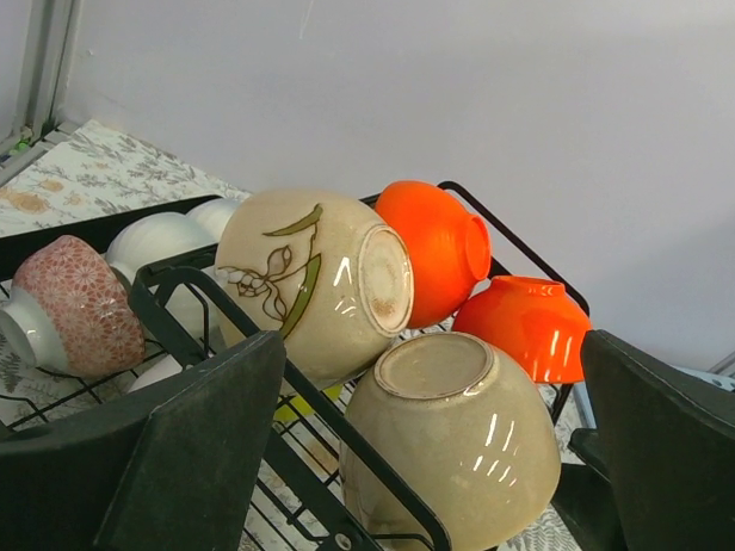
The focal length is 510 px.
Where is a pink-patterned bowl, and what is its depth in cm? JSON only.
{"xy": [66, 317], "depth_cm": 34.9}
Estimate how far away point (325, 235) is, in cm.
23.9
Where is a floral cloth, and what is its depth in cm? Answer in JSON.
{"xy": [104, 174], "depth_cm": 59.8}
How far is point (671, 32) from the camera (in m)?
0.62
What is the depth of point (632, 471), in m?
0.11
